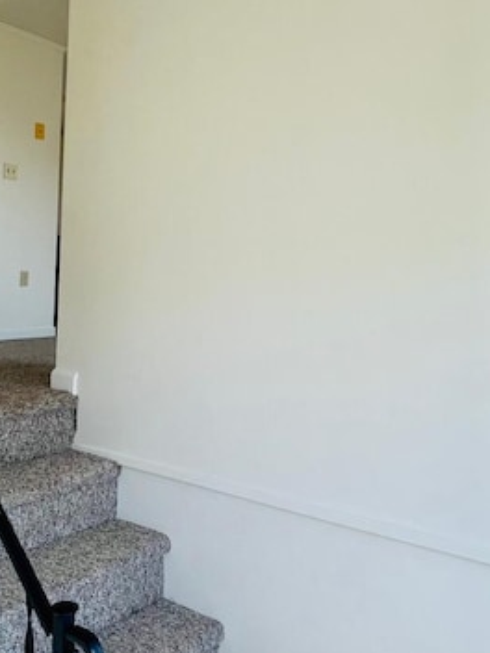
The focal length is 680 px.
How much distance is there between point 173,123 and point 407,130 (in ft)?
2.99

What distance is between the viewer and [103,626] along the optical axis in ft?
7.50

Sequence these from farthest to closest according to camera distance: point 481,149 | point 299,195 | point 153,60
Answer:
point 153,60, point 299,195, point 481,149

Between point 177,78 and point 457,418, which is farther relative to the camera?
point 177,78

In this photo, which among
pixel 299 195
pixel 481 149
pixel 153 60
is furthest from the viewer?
pixel 153 60

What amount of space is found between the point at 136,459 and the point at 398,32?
1685 mm

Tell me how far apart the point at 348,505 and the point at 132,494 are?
3.02 ft

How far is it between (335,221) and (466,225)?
0.38m

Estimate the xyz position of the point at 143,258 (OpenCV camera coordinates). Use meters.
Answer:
(-0.38, -0.26, 2.49)

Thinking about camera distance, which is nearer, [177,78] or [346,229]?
[346,229]

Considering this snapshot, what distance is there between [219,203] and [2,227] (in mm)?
3115

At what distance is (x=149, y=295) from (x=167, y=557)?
2.94 feet

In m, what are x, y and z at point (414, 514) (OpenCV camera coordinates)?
(0.43, 0.46, 1.88)

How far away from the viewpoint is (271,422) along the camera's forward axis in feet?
7.04

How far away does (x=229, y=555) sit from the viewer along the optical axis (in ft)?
7.55

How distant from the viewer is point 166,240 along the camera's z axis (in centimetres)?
241

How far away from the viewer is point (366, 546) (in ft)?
6.50

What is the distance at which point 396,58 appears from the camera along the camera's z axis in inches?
71.8

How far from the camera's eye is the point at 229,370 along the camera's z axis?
2.24 meters

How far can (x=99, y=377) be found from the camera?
2.67 m

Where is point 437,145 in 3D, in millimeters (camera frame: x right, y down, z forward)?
(499, -483, 1770)

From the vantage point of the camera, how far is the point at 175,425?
7.92 feet

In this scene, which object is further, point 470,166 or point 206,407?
point 206,407
